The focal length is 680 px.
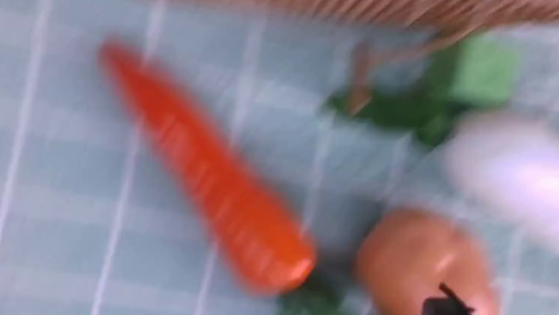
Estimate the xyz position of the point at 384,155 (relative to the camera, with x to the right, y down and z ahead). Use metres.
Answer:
(0.057, -0.001, 0.369)

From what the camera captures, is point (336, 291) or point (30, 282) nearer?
point (30, 282)

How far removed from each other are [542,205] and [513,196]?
0.055 ft

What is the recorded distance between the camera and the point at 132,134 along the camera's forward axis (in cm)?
31.9

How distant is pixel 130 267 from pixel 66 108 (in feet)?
0.26

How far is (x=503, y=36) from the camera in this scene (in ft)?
1.28

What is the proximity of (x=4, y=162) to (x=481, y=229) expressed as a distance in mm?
260

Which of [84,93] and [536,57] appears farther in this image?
[536,57]

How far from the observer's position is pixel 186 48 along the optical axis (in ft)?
1.07

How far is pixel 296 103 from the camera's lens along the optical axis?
348 mm

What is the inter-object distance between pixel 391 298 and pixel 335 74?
11.8cm

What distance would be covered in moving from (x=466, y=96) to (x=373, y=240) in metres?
0.09

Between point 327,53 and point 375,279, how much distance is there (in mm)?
118

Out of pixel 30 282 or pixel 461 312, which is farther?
pixel 30 282

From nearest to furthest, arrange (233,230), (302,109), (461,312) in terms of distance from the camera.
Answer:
1. (461,312)
2. (233,230)
3. (302,109)

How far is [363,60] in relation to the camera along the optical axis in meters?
0.36

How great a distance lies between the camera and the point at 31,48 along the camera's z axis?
11.88 inches

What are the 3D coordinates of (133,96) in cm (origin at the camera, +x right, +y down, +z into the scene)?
(-6.4, -2.7, 30.6)

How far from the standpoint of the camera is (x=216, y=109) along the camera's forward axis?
333mm

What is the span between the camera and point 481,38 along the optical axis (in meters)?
0.35

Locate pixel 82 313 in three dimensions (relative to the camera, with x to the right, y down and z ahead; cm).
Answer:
(-9.0, 7.2, 31.7)

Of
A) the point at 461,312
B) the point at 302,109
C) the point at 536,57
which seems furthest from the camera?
the point at 536,57

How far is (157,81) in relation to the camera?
308mm
